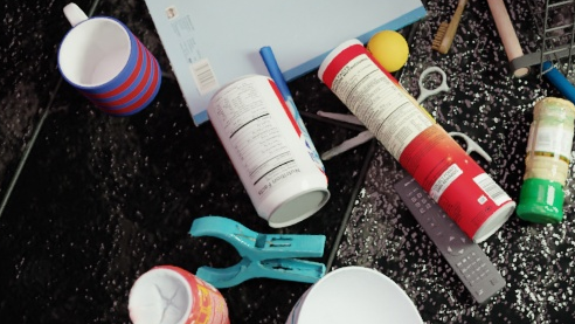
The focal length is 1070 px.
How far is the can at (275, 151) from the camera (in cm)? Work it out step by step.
Edge pixels: (235, 80), (305, 218)
Actual size across the line of sight ≈ 14.4 cm
Apparent size = sqrt((305 - 235)^2 + (218 - 80)^2) = 155 px
Depth = focal length * actual size / apparent size = 1070 * 14.4 / 155 = 99.4 cm
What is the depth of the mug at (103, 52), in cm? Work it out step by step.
Edge pixels: (64, 7), (159, 90)
Actual size across the line of sight ≈ 12.3 cm
Apparent size = sqrt((159 - 64)^2 + (90 - 7)^2) = 126 px
Depth = focal length * actual size / apparent size = 1070 * 12.3 / 126 = 104.5 cm
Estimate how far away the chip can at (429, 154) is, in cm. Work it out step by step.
Edge pixels: (330, 52), (500, 227)
Actual size across the line of sight ≈ 22.0 cm
Apparent size = sqrt((500 - 330)^2 + (227 - 52)^2) = 244 px
Depth = focal length * actual size / apparent size = 1070 * 22.0 / 244 = 96.5 cm
